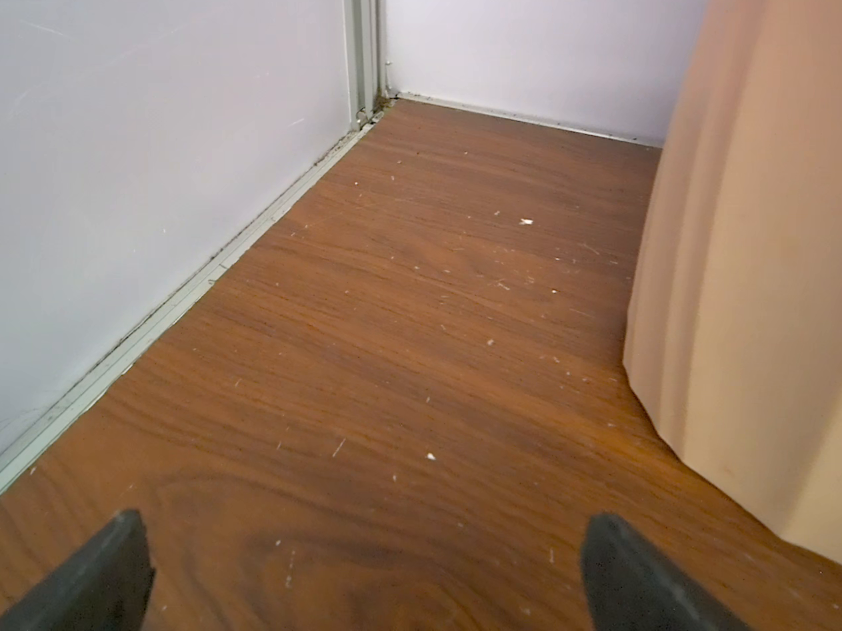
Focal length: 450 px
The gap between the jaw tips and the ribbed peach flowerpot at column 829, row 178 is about 14.2 cm.
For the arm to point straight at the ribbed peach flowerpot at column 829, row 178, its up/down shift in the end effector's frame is 5.5 cm up.
